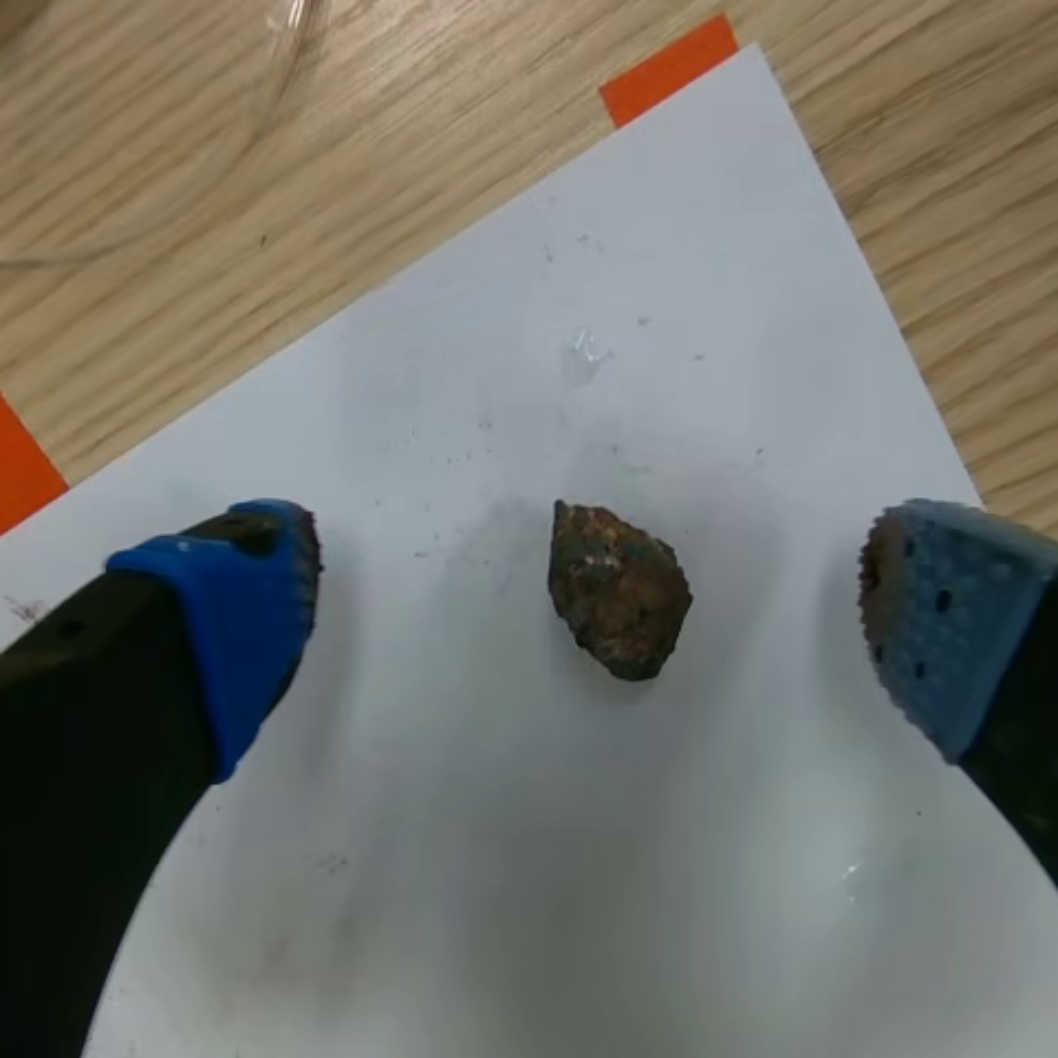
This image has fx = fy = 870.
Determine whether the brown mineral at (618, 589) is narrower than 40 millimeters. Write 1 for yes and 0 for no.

1

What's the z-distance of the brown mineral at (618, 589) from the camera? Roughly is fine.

114 millimeters

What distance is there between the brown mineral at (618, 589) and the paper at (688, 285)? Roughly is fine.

45 millimeters

